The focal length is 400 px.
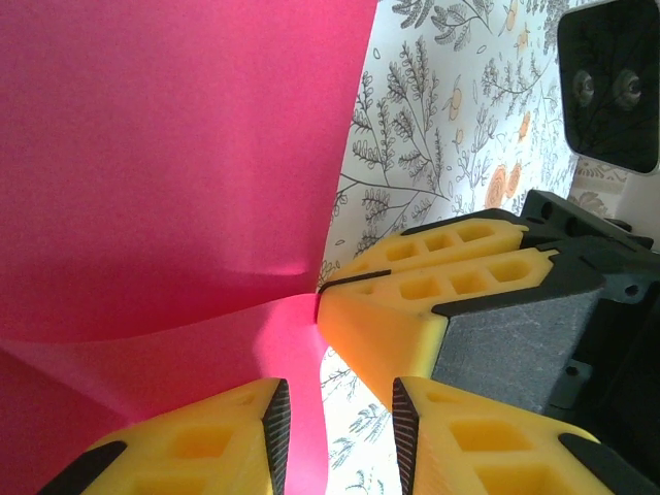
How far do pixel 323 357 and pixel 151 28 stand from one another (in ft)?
0.369

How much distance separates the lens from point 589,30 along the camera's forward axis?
106 millimetres

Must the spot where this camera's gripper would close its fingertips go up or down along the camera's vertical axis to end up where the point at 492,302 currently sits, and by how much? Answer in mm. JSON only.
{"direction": "up", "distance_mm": 22}

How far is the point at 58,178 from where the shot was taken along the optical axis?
6.6 centimetres

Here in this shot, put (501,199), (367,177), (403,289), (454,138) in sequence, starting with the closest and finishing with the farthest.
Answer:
(403,289) → (367,177) → (454,138) → (501,199)

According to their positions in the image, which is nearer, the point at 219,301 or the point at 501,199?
the point at 219,301

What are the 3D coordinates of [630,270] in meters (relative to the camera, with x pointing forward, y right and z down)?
(0.093, 0.070, 0.005)

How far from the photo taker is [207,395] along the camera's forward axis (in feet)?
0.341

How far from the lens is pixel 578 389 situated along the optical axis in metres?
0.107

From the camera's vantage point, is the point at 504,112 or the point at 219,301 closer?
the point at 219,301

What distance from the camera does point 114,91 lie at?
2.70 inches

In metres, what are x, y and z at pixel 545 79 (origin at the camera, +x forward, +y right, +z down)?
(0.287, 0.153, -0.122)

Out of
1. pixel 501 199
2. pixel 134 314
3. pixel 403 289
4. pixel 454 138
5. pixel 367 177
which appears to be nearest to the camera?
pixel 134 314

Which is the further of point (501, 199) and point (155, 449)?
point (501, 199)

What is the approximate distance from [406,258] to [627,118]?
0.224 ft

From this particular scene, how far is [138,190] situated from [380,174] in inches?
3.48

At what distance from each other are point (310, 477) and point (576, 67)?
174 millimetres

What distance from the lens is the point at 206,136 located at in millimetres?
85

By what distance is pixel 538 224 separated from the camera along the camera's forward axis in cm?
12.7

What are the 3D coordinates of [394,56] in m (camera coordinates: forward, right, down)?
(0.131, 0.020, -0.063)

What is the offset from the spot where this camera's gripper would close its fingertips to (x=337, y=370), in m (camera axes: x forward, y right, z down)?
(0.067, 0.000, 0.015)

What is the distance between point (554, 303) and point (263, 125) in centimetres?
7.9

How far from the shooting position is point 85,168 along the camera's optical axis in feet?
0.224

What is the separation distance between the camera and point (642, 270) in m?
0.093

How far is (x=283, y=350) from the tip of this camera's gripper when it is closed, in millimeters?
33

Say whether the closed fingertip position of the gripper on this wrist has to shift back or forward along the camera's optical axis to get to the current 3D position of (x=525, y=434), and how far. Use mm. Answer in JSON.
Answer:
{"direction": "back", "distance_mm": 30}

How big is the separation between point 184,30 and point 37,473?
3.53 inches
